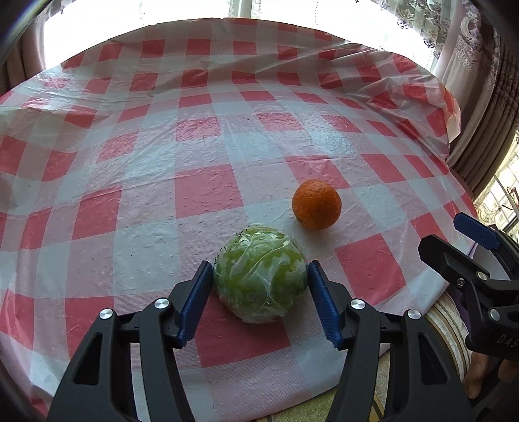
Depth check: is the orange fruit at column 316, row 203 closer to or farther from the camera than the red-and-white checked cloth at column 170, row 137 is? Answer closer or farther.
Closer
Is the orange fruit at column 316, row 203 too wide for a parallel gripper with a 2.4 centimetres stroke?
Yes
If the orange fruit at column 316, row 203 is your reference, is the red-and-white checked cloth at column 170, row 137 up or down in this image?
Up
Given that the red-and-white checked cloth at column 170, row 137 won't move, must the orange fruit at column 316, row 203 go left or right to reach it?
Left
